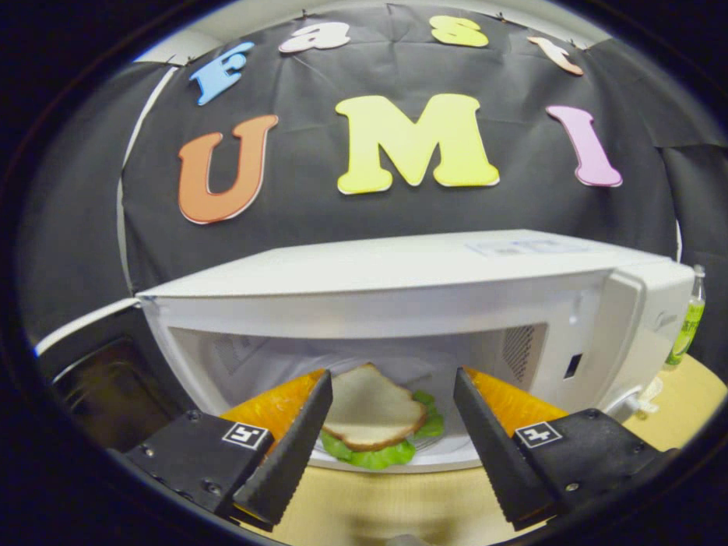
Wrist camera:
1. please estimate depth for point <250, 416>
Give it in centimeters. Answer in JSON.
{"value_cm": 8.7}
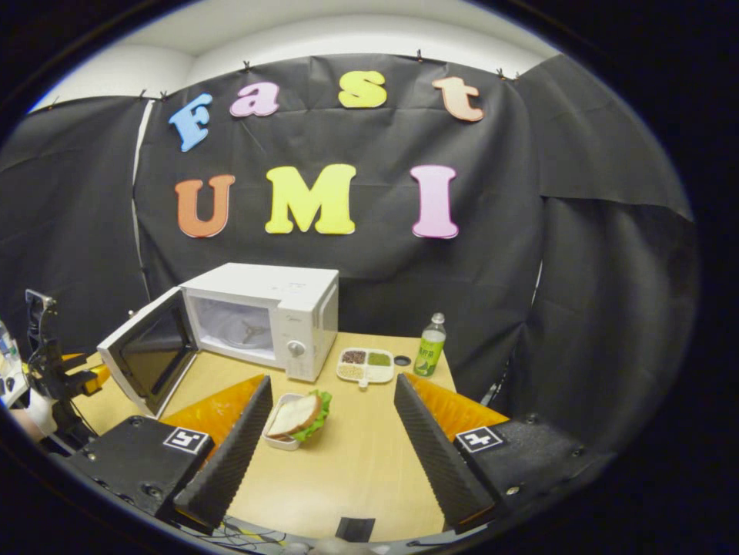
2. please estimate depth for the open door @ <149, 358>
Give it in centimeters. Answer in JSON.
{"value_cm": 41.4}
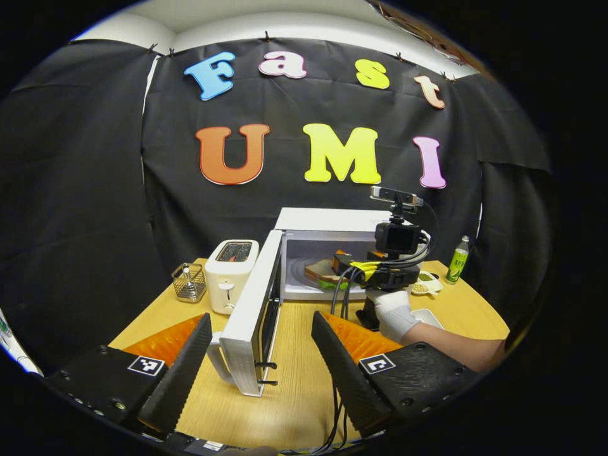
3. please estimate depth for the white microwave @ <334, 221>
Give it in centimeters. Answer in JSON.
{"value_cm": 53.3}
